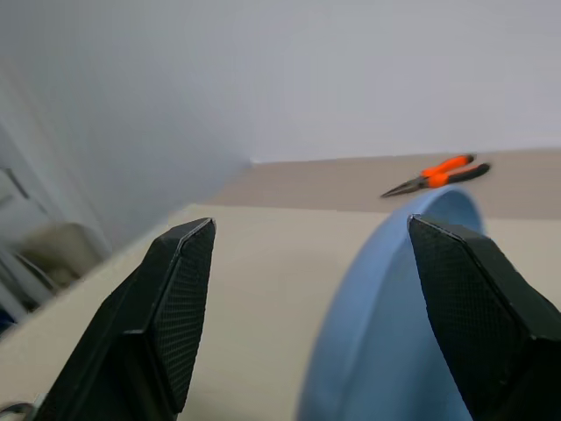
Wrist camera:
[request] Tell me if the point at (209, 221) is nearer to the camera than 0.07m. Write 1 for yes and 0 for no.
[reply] 0
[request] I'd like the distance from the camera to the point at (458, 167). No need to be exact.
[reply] 0.50m.
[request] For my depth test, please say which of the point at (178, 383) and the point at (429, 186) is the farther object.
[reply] The point at (429, 186).
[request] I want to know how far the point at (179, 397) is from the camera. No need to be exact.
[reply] 0.07m.
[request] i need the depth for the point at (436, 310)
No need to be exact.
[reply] 0.08m.
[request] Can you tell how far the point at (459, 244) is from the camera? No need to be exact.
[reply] 0.07m.
